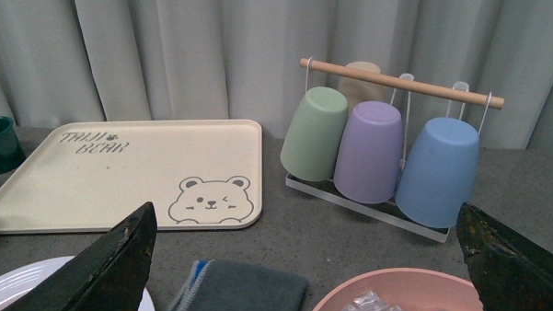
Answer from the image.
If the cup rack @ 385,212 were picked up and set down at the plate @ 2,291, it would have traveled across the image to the left.
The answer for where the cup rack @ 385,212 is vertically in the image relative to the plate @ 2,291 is up.
